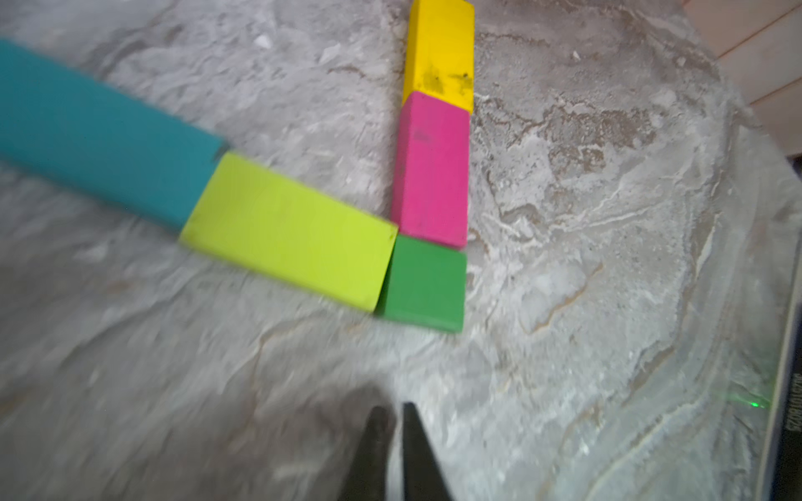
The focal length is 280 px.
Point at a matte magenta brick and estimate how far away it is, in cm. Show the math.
Location: (430, 183)
Opposite edges: (427, 240), (438, 99)
Apparent size = √((438 − 427)² + (240 − 99)²) = 141 px
Actual size ≈ 5.8 cm
Depth = focal length × actual size / apparent size = 280 × 5.8 / 141 = 11.5 cm
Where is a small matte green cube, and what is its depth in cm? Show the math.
Location: (421, 298)
Opposite edges: (417, 324), (439, 246)
Apparent size = √((439 − 417)² + (324 − 246)²) = 81 px
Actual size ≈ 2.8 cm
Depth = focal length × actual size / apparent size = 280 × 2.8 / 81 = 9.7 cm
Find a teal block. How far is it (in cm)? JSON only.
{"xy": [79, 134], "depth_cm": 7.4}
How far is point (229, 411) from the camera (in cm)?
8.5
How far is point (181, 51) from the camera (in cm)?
10.1
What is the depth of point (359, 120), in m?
0.120
